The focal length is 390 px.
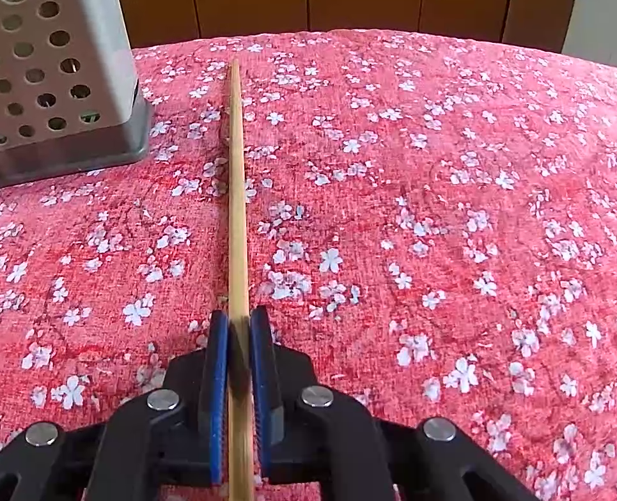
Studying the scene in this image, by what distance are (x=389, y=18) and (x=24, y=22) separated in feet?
4.612

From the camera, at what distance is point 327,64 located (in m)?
0.244

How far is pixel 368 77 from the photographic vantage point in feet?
0.770

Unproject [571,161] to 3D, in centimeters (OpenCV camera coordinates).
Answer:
(16.5, -4.9, 19.9)

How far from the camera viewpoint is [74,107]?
150 millimetres

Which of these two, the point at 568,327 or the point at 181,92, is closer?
the point at 568,327

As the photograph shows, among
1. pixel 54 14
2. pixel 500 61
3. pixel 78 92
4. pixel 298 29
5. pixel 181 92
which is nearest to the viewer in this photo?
pixel 54 14

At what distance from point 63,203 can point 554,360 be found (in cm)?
22.3

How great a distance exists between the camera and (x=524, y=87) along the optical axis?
249 millimetres

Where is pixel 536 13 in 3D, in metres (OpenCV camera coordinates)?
(0.984, -0.917, 1.197)

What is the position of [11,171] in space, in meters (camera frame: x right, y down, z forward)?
(-0.158, -0.041, 0.166)

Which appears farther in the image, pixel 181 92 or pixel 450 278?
pixel 181 92

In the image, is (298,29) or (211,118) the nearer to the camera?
(211,118)

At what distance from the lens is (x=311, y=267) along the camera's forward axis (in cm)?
14.8

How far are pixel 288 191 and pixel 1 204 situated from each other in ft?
0.492

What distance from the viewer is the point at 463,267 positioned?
0.151 m

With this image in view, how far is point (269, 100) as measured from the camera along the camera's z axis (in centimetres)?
21.4

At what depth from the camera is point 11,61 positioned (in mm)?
119

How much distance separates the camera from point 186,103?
8.30 inches

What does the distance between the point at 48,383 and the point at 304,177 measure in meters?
0.136

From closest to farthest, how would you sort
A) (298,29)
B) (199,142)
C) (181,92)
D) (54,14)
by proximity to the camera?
(54,14) → (199,142) → (181,92) → (298,29)

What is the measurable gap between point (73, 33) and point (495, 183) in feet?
0.672

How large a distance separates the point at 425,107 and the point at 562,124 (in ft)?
0.361
